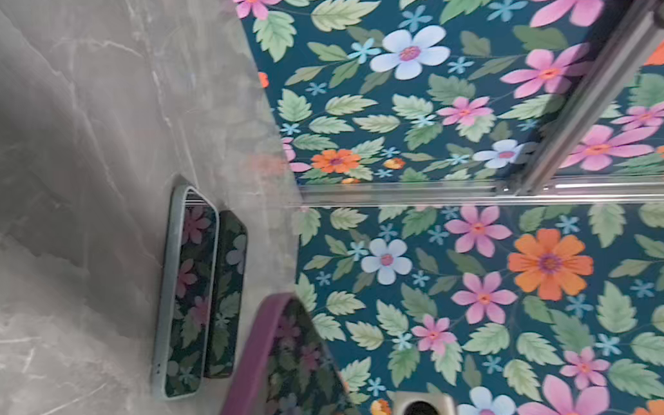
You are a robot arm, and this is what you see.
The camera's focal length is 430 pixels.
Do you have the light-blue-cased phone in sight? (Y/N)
Y.
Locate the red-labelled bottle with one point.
Can't see any red-labelled bottle.
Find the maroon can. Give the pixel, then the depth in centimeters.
Not visible.
